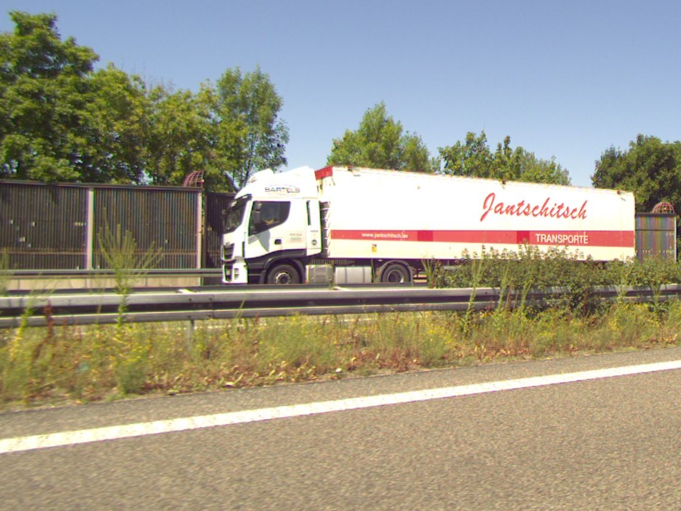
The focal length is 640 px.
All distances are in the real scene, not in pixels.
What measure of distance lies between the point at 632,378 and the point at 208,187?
2430cm

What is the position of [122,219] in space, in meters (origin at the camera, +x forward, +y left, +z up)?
(26.54, 8.33, 1.38)

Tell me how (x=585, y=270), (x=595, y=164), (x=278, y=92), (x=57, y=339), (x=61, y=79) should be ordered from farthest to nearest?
(x=595, y=164)
(x=278, y=92)
(x=61, y=79)
(x=585, y=270)
(x=57, y=339)

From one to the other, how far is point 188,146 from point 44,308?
2432 centimetres

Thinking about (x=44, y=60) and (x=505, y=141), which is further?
(x=505, y=141)

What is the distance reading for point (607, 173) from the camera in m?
43.2

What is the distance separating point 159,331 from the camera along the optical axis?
24.5 feet

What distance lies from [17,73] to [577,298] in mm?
25343

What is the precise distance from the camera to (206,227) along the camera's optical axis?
28.7 m

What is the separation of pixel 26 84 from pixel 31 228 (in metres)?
5.49

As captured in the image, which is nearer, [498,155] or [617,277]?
[617,277]

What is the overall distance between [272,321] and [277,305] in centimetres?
21

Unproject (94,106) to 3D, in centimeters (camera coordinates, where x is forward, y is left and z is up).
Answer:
(2839, 1004, 599)

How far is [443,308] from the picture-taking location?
970 centimetres

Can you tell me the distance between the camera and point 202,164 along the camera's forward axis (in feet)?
92.1

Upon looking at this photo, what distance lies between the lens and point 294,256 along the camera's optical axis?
20331 mm

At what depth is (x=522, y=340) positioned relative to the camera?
8.54 metres

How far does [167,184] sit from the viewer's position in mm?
26747

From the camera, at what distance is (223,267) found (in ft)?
85.4

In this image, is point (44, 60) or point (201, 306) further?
point (44, 60)

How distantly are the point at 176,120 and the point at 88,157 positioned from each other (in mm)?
4244

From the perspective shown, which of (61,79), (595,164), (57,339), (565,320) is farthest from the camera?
(595,164)

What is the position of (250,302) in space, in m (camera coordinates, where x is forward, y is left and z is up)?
(7.88, 1.03, -0.53)
